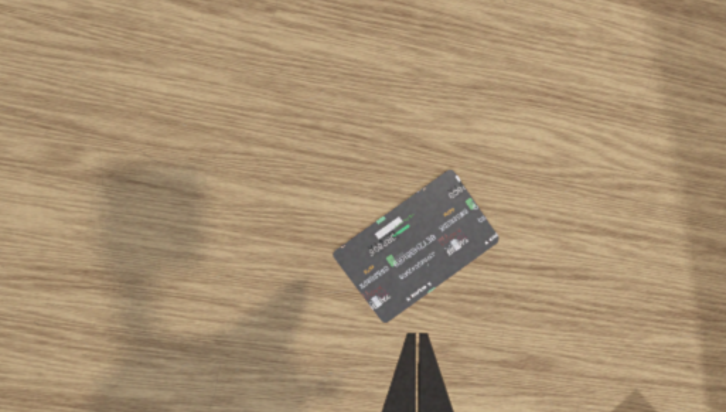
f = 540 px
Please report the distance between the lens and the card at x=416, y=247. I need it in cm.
around 31.8 centimeters
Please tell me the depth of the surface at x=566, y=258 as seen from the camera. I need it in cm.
around 32.4 centimeters
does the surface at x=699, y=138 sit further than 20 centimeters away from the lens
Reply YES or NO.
YES
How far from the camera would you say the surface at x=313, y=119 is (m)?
around 0.304 meters
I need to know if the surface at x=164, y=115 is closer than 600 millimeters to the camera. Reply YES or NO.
YES
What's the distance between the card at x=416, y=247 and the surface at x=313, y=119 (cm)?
around 9.5 centimeters
